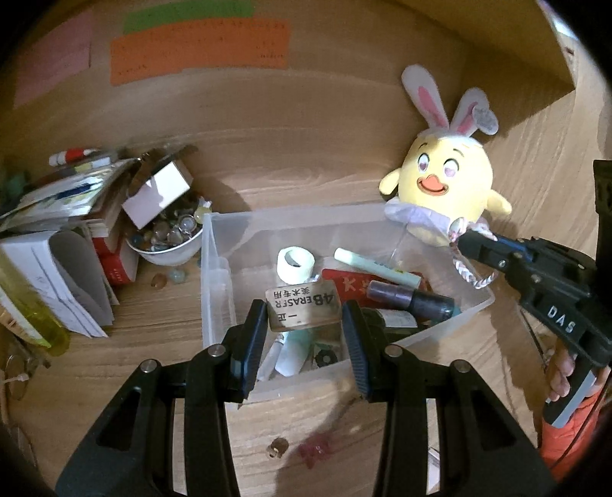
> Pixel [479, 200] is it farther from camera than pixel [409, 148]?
no
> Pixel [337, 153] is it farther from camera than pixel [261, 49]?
yes
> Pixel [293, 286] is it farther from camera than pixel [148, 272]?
no
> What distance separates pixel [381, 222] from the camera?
Around 0.286m.
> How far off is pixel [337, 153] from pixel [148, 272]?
Roughly 0.305m in a straight line.
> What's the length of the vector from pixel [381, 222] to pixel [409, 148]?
That's roughly 0.180m.
